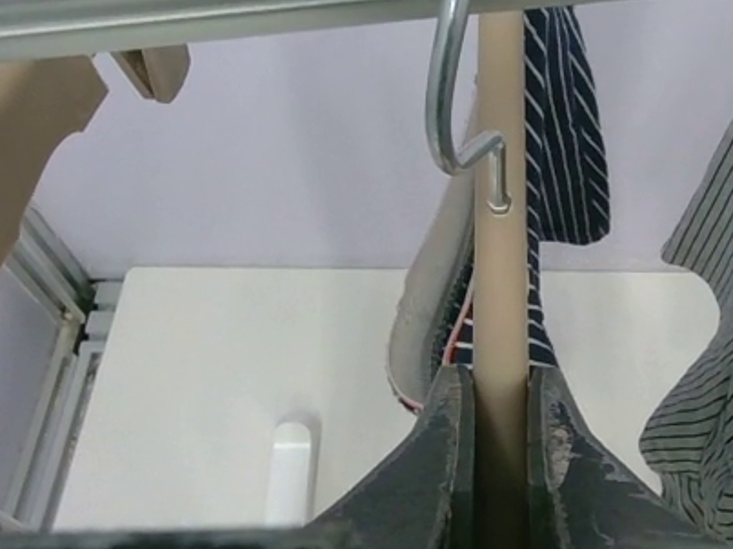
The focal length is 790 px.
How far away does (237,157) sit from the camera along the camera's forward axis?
2.001 feet

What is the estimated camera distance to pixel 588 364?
0.635 m

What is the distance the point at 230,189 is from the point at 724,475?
44.4 cm

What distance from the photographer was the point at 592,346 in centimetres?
64.3

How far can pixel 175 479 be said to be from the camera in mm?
627

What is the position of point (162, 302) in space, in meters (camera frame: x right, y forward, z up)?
(-0.169, 0.717, -0.025)

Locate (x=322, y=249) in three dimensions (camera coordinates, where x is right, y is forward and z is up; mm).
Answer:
(-34, 696, 21)

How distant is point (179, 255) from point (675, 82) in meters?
0.442

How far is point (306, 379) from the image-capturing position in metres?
0.659

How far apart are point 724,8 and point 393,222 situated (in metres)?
0.308

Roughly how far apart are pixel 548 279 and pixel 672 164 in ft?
0.539

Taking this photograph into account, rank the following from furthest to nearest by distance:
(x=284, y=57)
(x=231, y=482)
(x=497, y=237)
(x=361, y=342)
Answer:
(x=361, y=342), (x=231, y=482), (x=284, y=57), (x=497, y=237)

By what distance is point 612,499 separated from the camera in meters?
0.081

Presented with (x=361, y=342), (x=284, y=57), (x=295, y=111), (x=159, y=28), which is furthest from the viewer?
(x=361, y=342)

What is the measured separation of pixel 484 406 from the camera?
0.120 metres

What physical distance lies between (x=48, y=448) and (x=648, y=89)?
1.778 ft

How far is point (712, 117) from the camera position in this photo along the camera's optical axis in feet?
1.707

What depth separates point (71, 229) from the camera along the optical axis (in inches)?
27.71

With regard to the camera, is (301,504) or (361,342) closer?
(301,504)

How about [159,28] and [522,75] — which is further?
[522,75]

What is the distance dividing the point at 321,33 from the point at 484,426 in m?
0.429

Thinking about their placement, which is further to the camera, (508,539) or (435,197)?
(435,197)

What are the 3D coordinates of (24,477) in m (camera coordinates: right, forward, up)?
(-0.263, 0.674, -0.160)
